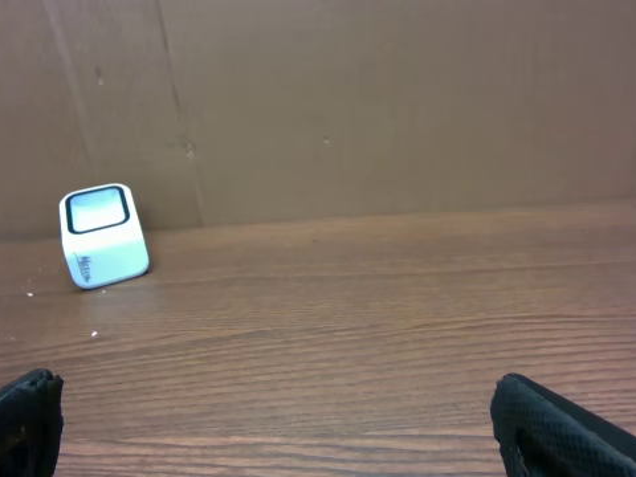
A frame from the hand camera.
What is the distance between the camera and the point at (0,274)? A rough figure will do.
Answer: 21 inches
From the camera, how far is the point at (425,374)? A rough figure will do.
Answer: 14 inches
How far into the scene is the point at (261,390), counting from the camera? A rough figure will do.
Answer: 13 inches
